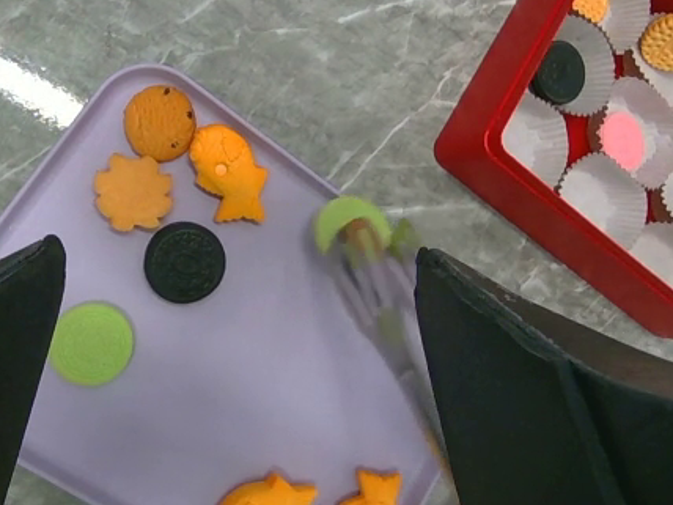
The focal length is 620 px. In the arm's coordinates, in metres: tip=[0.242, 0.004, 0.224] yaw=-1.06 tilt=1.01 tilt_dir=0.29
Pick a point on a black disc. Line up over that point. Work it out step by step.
Black disc: pixel (184, 260)
Going straight down, the gripper lands at: (131, 248)
Error right in the picture: about 0.028 m
Error up in the picture: about -0.007 m
Picture right, in the arm's axes = (cos(yaw), sin(yaw)) = (cos(-1.06), sin(-1.06)) = (0.489, -0.872)
Picture up, in the arm's axes = (-sin(yaw), cos(yaw)) = (0.872, 0.489)
Move = error right * picture right + error up * picture up = 0.028 * (0.489, -0.872) + (-0.007) * (0.872, 0.489) = (0.008, -0.028) m
New position = tip + move = (0.242, 0.004) + (0.008, -0.028) = (0.250, -0.024) m
Length of the move = sqrt(0.008^2 + (-0.028)^2) = 0.029 m
Lined up already (within 0.02 m)? 0.029 >= 0.02, so no
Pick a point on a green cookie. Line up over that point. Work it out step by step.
Green cookie: pixel (351, 206)
Going straight down, the gripper lands at: (131, 248)
Error right in the picture: about 0.133 m
Error up in the picture: about 0.026 m
Picture right, in the arm's axes = (cos(yaw), sin(yaw)) = (cos(-1.06), sin(-1.06)) = (0.489, -0.872)
Picture up, in the arm's axes = (-sin(yaw), cos(yaw)) = (0.872, 0.489)
Move = error right * picture right + error up * picture up = 0.133 * (0.489, -0.872) + 0.026 * (0.872, 0.489) = (0.088, -0.103) m
New position = tip + move = (0.242, 0.004) + (0.088, -0.103) = (0.330, -0.099) m
Length of the move = sqrt(0.088^2 + (-0.103)^2) = 0.135 m
Lined up already (within 0.02 m)? 0.135 >= 0.02, so no
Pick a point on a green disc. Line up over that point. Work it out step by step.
Green disc: pixel (91, 345)
Going straight down, the gripper lands at: (131, 248)
Error right in the picture: about -0.020 m
Error up in the picture: about -0.053 m
Picture right, in the arm's axes = (cos(yaw), sin(yaw)) = (cos(-1.06), sin(-1.06)) = (0.489, -0.872)
Picture up, in the arm's axes = (-sin(yaw), cos(yaw)) = (0.872, 0.489)
Move = error right * picture right + error up * picture up = -0.020 * (0.489, -0.872) + (-0.053) * (0.872, 0.489) = (-0.056, -0.008) m
New position = tip + move = (0.242, 0.004) + (-0.056, -0.008) = (0.186, -0.004) m
Length of the move = sqrt((-0.056)^2 + (-0.008)^2) = 0.057 m
Lined up already (within 0.02 m)? 0.057 >= 0.02, so no
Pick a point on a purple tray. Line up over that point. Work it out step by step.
Purple tray: pixel (280, 401)
Going straight down, the gripper lands at: (131, 248)
Error right in the picture: about 0.091 m
Error up in the picture: about -0.092 m
Picture right, in the arm's axes = (cos(yaw), sin(yaw)) = (cos(-1.06), sin(-1.06)) = (0.489, -0.872)
Picture up, in the arm's axes = (-sin(yaw), cos(yaw)) = (0.872, 0.489)
Move = error right * picture right + error up * picture up = 0.091 * (0.489, -0.872) + (-0.092) * (0.872, 0.489) = (-0.036, -0.124) m
New position = tip + move = (0.242, 0.004) + (-0.036, -0.124) = (0.206, -0.120) m
Length of the move = sqrt((-0.036)^2 + (-0.124)^2) = 0.129 m
Lined up already (within 0.02 m)? 0.129 >= 0.02, so no
